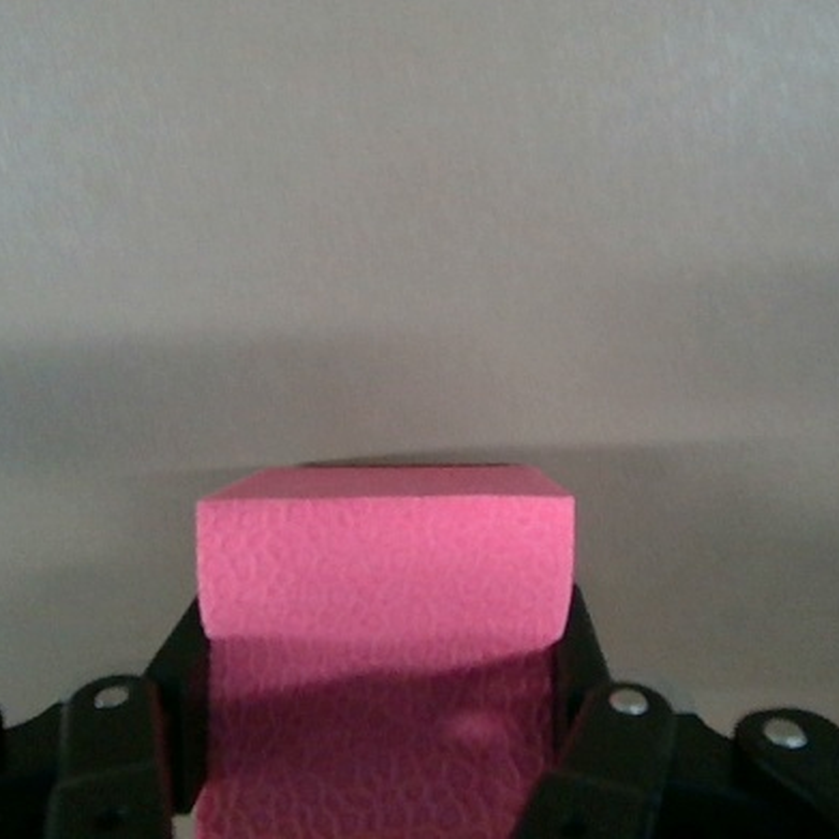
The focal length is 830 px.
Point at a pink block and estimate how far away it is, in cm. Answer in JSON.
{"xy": [383, 604], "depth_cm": 13.0}
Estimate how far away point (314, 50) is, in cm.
18.6
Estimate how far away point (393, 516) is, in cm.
13.1
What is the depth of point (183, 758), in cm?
12.2
